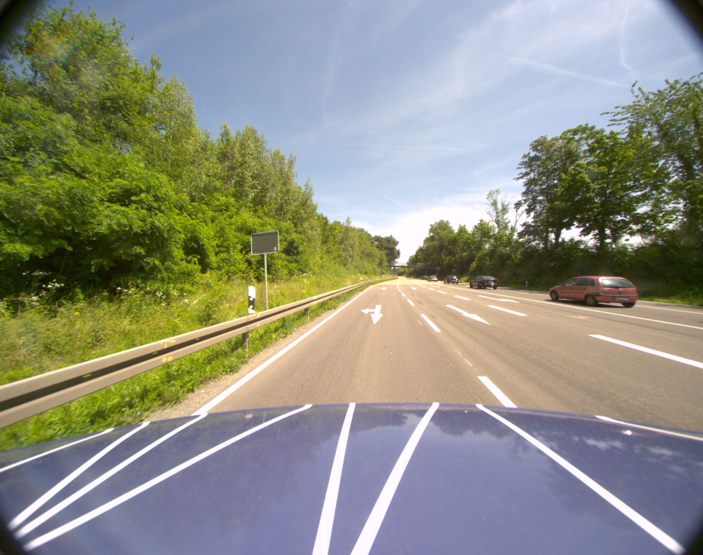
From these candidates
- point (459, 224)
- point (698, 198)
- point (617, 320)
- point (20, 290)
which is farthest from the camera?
point (459, 224)

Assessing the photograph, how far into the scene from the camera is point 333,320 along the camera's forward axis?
9283mm

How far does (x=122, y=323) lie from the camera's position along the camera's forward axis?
5454mm

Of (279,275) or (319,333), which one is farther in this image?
(279,275)

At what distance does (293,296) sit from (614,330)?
13267 mm

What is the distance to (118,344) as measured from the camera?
524 centimetres

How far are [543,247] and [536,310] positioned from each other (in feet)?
102

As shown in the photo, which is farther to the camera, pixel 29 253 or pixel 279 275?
pixel 279 275

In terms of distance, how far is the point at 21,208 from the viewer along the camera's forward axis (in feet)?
15.2

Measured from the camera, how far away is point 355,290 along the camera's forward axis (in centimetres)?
2365

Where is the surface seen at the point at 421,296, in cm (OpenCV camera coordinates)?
(536, 125, 1922)

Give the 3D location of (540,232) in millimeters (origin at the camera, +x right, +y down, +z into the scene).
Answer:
(23958, -6024, 31464)

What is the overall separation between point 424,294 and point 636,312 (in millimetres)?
11727

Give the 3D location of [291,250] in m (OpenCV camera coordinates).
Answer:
(-5.10, -2.45, 20.54)

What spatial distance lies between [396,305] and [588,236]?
28.0 metres

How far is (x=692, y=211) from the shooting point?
18.0 m

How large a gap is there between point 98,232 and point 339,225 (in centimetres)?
5911

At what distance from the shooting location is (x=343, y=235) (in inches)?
1954

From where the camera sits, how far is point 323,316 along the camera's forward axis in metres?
10.4

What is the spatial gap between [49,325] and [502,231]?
187 feet

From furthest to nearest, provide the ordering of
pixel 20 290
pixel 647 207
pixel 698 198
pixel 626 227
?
1. pixel 626 227
2. pixel 647 207
3. pixel 698 198
4. pixel 20 290

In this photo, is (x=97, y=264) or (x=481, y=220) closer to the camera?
(x=97, y=264)

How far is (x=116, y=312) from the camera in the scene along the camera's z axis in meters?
6.18
